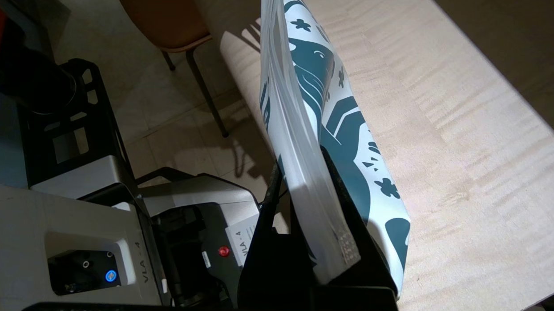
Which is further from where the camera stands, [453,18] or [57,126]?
[57,126]

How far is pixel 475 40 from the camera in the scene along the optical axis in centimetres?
26.8

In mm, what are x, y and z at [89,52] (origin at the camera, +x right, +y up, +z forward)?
(-890, 489, 1355)

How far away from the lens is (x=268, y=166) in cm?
102.8

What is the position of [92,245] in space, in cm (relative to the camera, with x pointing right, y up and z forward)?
(-22.6, -11.0, 34.9)

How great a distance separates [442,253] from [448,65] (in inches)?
6.58

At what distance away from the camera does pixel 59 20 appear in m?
1.457

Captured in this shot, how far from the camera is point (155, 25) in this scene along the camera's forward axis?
0.702m

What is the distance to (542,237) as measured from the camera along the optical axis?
0.210 m

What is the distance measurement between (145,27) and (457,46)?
2.289 feet

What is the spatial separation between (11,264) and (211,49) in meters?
1.136

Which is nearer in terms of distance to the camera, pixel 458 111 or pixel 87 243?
pixel 458 111

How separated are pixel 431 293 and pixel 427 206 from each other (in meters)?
0.063

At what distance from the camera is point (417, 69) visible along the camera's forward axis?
0.868 ft

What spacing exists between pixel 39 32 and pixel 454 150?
1811 millimetres

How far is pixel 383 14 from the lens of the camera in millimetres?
288

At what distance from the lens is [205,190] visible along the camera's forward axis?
0.775 meters

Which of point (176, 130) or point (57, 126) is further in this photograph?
point (176, 130)

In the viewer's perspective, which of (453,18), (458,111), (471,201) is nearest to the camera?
(471,201)

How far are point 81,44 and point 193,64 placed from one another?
3.292ft

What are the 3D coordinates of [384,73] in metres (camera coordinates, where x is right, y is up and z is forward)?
(0.100, 0.076, 0.267)

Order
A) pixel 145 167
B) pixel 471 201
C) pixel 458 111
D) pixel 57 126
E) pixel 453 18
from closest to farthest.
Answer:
pixel 471 201, pixel 458 111, pixel 453 18, pixel 57 126, pixel 145 167

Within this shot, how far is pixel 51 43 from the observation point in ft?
4.661
